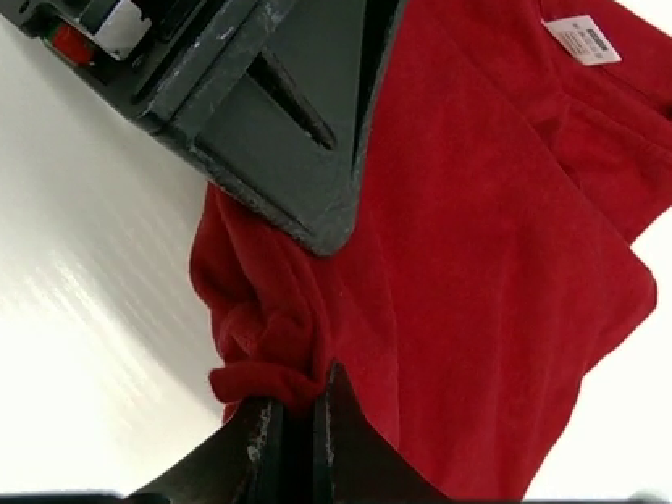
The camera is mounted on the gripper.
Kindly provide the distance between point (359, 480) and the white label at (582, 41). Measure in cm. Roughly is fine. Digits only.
22
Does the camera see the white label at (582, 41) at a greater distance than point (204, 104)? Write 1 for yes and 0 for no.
1
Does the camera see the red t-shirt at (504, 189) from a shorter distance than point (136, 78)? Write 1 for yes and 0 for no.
0
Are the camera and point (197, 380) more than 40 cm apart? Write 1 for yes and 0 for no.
0
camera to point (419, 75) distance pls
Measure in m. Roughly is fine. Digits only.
0.22
